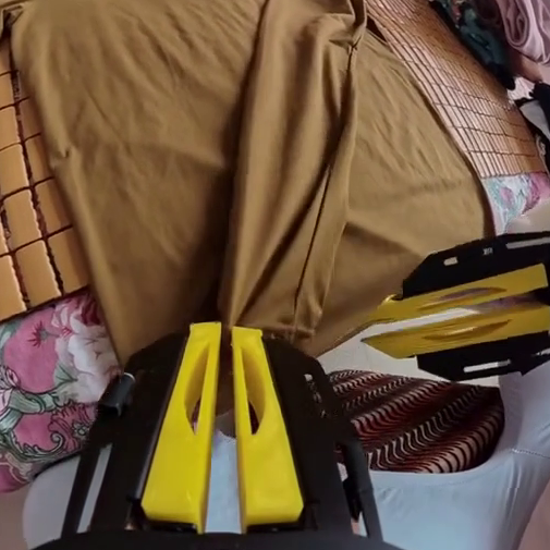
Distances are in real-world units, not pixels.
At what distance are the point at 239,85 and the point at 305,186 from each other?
5.20 inches

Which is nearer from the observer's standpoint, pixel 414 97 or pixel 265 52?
pixel 265 52

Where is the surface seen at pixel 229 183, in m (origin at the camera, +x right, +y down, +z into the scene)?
(-0.038, -0.081, 0.263)

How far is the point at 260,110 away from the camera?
0.296m

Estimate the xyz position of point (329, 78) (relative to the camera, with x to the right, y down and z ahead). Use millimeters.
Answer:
(75, -252, 355)

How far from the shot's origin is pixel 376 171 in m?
0.345

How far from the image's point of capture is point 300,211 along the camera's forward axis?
288 mm

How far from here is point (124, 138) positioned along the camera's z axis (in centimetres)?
22.9

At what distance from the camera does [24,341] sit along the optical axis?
17.1cm

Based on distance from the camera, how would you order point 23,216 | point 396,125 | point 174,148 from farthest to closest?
1. point 396,125
2. point 174,148
3. point 23,216

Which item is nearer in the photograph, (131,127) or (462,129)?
(131,127)

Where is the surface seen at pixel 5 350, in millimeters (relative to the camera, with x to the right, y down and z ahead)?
(-197, 48, 164)

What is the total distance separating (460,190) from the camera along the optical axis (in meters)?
0.422

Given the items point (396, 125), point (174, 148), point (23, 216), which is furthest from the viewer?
point (396, 125)

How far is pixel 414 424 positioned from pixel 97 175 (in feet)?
1.875

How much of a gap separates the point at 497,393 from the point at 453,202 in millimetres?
365

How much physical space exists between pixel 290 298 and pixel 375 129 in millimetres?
259

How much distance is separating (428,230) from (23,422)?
463mm

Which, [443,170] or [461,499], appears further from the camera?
[443,170]

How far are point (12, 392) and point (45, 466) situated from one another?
6.7 cm

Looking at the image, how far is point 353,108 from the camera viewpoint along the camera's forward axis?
13.84 inches

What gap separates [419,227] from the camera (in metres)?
0.359

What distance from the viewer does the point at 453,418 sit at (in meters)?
0.448
